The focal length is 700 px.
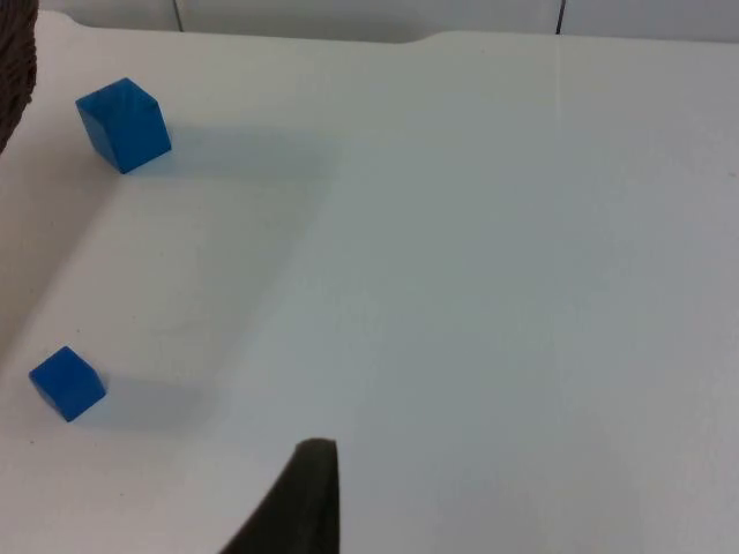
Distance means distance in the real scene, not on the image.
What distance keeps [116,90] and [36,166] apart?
3.77 inches

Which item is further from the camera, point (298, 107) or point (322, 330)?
point (298, 107)

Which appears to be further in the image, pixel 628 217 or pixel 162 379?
pixel 628 217

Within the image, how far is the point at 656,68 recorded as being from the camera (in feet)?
2.289

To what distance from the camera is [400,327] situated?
490 millimetres

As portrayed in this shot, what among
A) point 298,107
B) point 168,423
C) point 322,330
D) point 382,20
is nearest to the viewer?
point 168,423

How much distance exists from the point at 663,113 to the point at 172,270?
458mm

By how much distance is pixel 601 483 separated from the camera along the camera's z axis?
41.3cm

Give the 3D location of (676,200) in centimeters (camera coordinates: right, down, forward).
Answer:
(24.8, -7.8, 57.2)

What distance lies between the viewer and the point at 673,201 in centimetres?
57.1

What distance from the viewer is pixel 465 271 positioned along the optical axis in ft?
1.717

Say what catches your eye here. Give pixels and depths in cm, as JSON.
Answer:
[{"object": "largest blue block", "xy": [122, 122], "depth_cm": 57.0}, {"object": "small blue block", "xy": [68, 384], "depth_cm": 43.0}]

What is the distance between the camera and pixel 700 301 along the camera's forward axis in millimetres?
503

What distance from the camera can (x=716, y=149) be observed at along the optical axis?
615 mm

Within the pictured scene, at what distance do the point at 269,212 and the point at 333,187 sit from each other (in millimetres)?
59

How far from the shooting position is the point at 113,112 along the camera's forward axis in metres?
0.571

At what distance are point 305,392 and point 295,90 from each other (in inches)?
13.55

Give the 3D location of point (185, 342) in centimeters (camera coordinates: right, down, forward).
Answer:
(-12.5, 3.1, 48.2)
